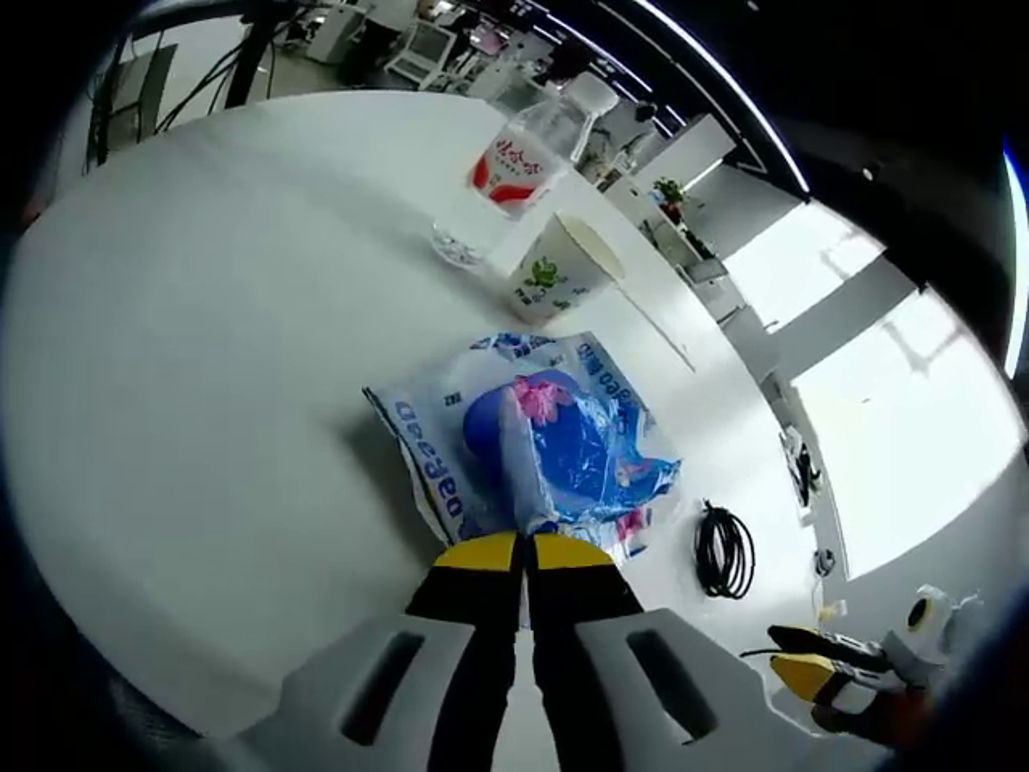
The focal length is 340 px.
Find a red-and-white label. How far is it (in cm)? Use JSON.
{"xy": [516, 168], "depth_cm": 18.5}
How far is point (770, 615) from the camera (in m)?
0.35
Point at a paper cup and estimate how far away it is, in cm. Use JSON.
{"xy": [569, 264], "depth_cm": 22.5}
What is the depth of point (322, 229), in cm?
18.2
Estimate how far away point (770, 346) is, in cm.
152.3
